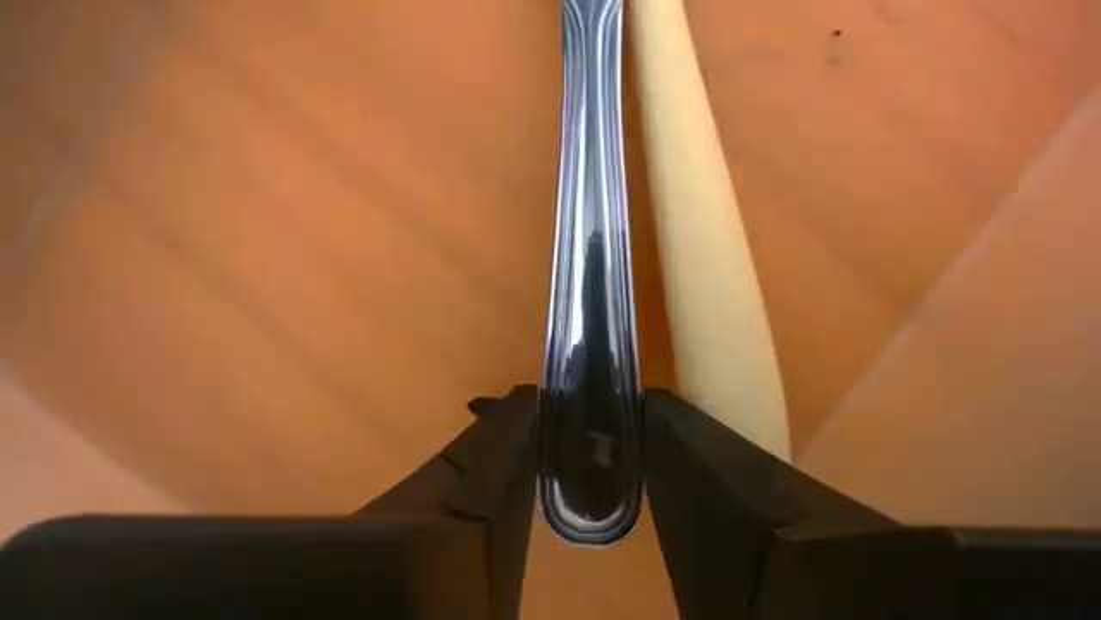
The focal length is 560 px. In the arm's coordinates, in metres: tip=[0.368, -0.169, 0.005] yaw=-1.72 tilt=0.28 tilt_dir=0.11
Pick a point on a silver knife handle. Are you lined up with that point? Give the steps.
Silver knife handle: pixel (585, 259)
Where the gripper would land: (598, 407)
Gap right in the picture ≈ -0.002 m
Gap up in the picture ≈ 0.029 m
Picture right, in the arm's axes = (cos(yaw), sin(yaw)) = (cos(-1.72), sin(-1.72)) = (-0.149, -0.989)
Picture up, in the arm's axes = (-sin(yaw), cos(yaw)) = (0.989, -0.149)
Move = gap right × picture right + gap up × picture up = -0.002 × (-0.149, -0.989) + 0.029 × (0.989, -0.149) = (0.029, -0.002) m
Target = tip + move = (0.368, -0.169) + (0.029, -0.002) = (0.397, -0.171) m
Distance to move = √(0.029² + (-0.002)²) = 0.029 m
Lined up (within 0.02 m)? 0.029 ≥ 0.02, so no
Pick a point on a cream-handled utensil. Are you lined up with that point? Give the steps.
Cream-handled utensil: pixel (706, 259)
Where the gripper would land: (598, 407)
Gap right in the picture ≈ 0.019 m
Gap up in the picture ≈ 0.028 m
Picture right, in the arm's axes = (cos(yaw), sin(yaw)) = (cos(-1.72), sin(-1.72)) = (-0.149, -0.989)
Picture up, in the arm's axes = (-sin(yaw), cos(yaw)) = (0.989, -0.149)
Move = gap right × picture right + gap up × picture up = 0.019 × (-0.149, -0.989) + 0.028 × (0.989, -0.149) = (0.025, -0.023) m
Target = tip + move = (0.368, -0.169) + (0.025, -0.023) = (0.393, -0.192) m
Distance to move = √(0.025² + (-0.023)²) = 0.034 m
Lined up (within 0.02 m)? 0.034 ≥ 0.02, so no
